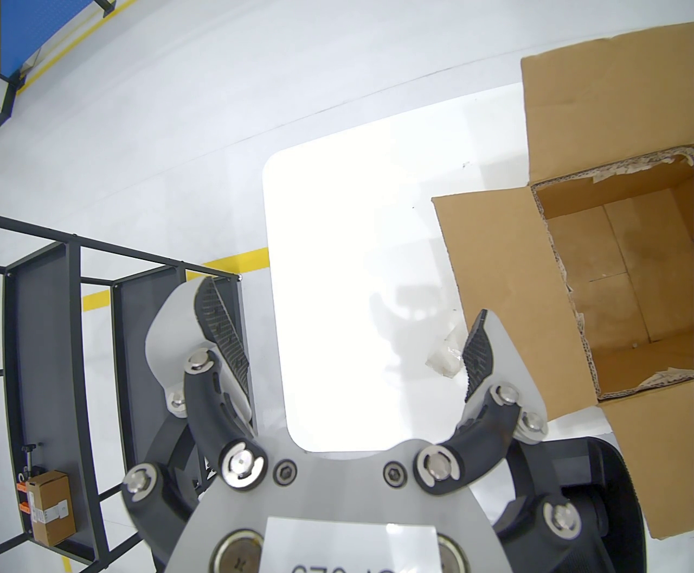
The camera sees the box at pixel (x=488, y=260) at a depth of 0.24 m.
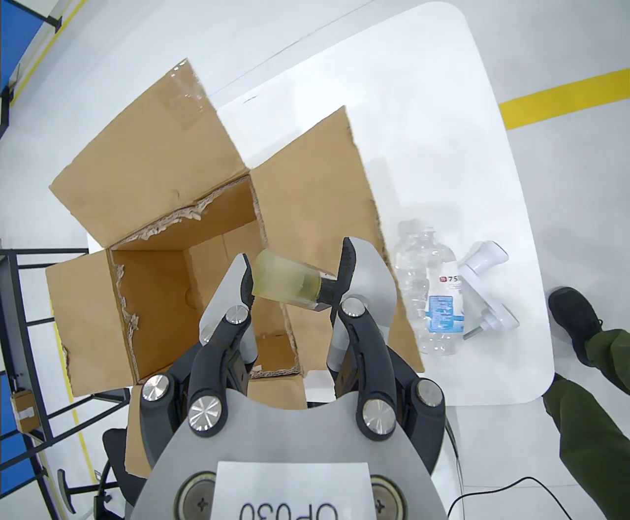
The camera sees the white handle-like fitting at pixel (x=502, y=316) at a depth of 0.27 m.
